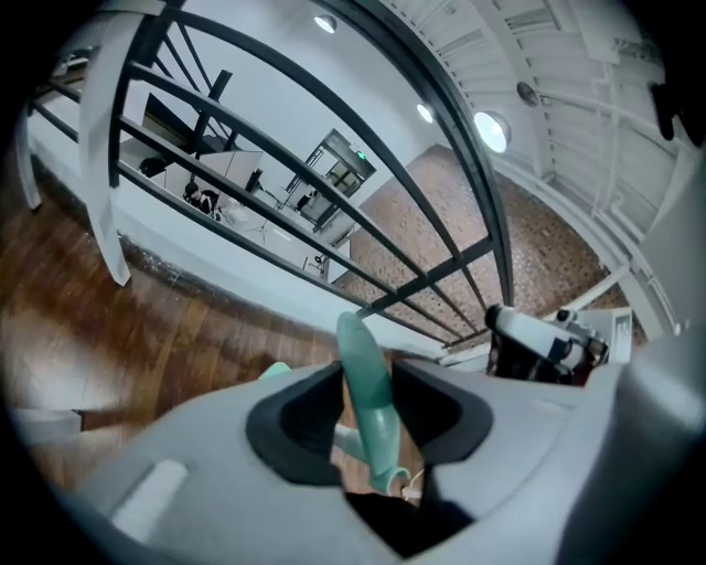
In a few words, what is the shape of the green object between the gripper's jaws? Long and narrow, with rounded sides
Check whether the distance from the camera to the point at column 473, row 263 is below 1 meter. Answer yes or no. no
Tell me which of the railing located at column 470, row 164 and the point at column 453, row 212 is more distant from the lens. point at column 453, row 212
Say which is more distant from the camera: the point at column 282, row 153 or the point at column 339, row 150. point at column 339, row 150
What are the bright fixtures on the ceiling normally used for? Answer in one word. Lighting
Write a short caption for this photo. Gripper holding a green object near a railing
